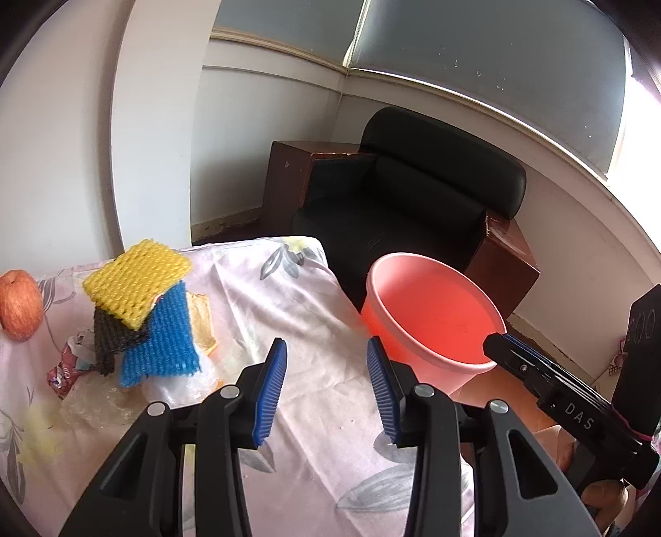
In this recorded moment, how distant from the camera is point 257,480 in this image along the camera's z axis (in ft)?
0.475

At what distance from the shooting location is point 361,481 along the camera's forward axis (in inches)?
6.24

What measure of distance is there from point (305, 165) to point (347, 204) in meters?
0.258

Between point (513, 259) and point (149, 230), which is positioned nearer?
point (513, 259)

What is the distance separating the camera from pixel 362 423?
0.204m

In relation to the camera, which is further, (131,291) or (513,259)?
(513,259)

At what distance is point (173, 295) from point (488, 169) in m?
1.164

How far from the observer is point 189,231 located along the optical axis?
84.0cm

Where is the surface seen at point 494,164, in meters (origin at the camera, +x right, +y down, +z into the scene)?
(0.715, -0.497, 0.838)

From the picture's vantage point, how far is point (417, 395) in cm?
7.2

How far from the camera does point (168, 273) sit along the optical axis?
15.6 cm

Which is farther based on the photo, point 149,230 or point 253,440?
point 149,230

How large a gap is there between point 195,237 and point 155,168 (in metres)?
0.538

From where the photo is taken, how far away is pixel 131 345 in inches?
5.00

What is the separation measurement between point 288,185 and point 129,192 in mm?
531

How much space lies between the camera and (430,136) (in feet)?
3.126

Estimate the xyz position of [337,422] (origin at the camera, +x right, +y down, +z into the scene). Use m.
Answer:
(0.009, 0.127, 0.201)

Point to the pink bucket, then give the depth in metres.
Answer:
(434, 318), 0.432 metres
